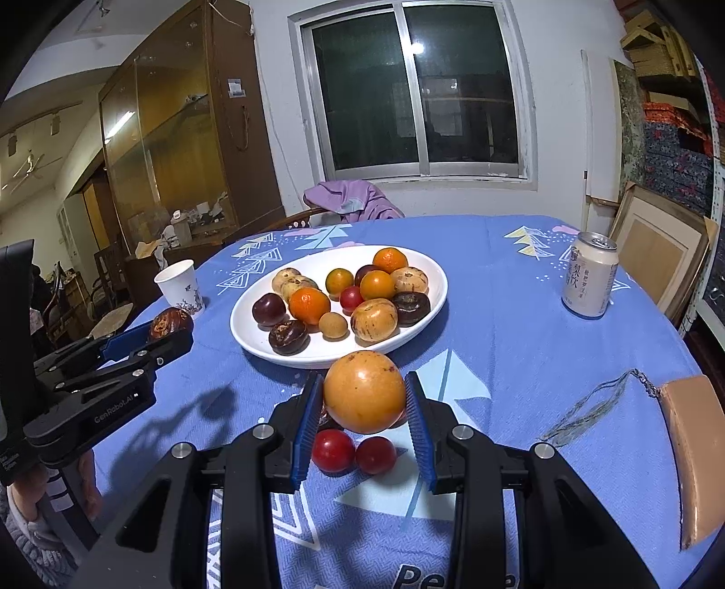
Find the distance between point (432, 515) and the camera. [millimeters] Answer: Looks like 135 millimeters.
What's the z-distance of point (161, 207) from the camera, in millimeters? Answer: Around 1409 millimeters.
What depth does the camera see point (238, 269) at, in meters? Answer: The camera is 0.536 meters from point (238, 269).
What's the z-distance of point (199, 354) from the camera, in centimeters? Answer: Roughly 30.7 centimeters.
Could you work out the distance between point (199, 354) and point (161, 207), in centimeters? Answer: Around 174.7 centimeters.
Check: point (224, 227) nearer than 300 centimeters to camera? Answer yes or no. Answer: yes
